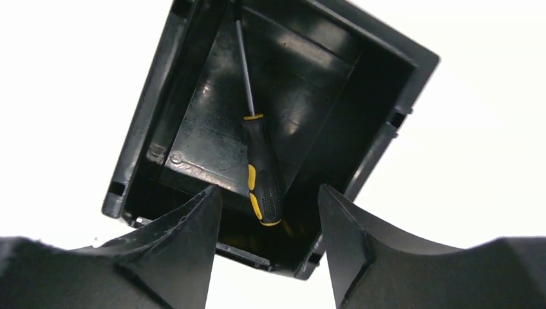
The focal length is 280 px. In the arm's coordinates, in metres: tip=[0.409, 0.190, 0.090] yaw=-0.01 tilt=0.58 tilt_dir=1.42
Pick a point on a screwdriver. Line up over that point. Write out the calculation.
Screwdriver: pixel (261, 174)
Spot straight below the gripper: (265, 161)
Offset right in the image ≈ -0.003 m
Offset up in the image ≈ -0.010 m
Image right, in the arm's axes = (cos(yaw), sin(yaw)) = (cos(-0.01), sin(-0.01)) = (1.000, -0.010)
Image up, in the arm's axes = (-sin(yaw), cos(yaw)) = (0.010, 1.000)
Move = offset right × image right + offset up × image up = -0.003 × (1.000, -0.010) + (-0.010) × (0.010, 1.000) = (-0.003, -0.010) m
Goal = tip + move = (0.409, 0.190) + (-0.003, -0.010) = (0.406, 0.180) m
Distance to move = √((-0.003)² + (-0.010)²) = 0.010 m
Already lined up (within 0.02 m)? 0.010 < 0.02, so yes
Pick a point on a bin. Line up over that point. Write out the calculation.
Bin: pixel (386, 96)
Spot straight below the gripper: (265, 161)
Offset right in the image ≈ 0.063 m
Offset up in the image ≈ 0.048 m
Image right, in the arm's axes = (cos(yaw), sin(yaw)) = (cos(-0.01), sin(-0.01)) = (1.000, -0.010)
Image up, in the arm's axes = (-sin(yaw), cos(yaw)) = (0.010, 1.000)
Move = offset right × image right + offset up × image up = 0.063 × (1.000, -0.010) + 0.048 × (0.010, 1.000) = (0.063, 0.047) m
Goal = tip + move = (0.409, 0.190) + (0.063, 0.047) = (0.472, 0.237) m
Distance to move = √(0.063² + 0.047²) = 0.079 m
Already lined up (within 0.02 m)? 0.079 ≥ 0.02, so no
